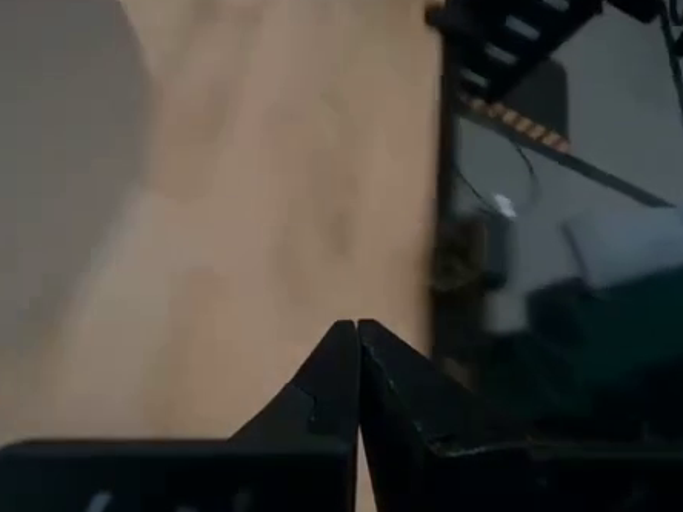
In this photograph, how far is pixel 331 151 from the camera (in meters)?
0.347

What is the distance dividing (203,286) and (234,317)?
0.078 ft

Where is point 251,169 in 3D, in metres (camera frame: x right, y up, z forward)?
(-0.057, 0.055, 0.314)

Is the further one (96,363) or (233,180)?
(233,180)

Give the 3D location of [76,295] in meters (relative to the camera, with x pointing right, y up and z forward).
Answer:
(-0.130, -0.020, 0.236)

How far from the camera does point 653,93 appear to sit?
2.528 m

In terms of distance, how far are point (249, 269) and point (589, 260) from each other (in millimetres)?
1805

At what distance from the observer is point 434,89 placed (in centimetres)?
42.1

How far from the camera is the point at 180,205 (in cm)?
28.2

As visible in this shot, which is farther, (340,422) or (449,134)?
(449,134)

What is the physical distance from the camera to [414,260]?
341 mm

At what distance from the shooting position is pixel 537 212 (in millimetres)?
1810

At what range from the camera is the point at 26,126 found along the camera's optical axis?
10.03 inches

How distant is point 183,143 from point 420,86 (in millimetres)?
211

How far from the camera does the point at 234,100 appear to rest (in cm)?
32.9

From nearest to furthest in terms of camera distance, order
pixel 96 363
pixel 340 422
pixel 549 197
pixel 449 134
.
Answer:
pixel 340 422 < pixel 96 363 < pixel 449 134 < pixel 549 197

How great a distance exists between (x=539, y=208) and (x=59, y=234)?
1799mm

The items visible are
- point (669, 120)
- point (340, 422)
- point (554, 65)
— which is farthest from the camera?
point (669, 120)

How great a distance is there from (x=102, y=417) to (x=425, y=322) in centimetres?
19.5

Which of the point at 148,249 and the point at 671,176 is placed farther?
the point at 671,176

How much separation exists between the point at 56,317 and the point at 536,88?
87.19 inches

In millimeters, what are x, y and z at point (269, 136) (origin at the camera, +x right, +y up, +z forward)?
(-48, 80, 330)

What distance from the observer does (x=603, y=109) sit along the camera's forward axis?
2.265m
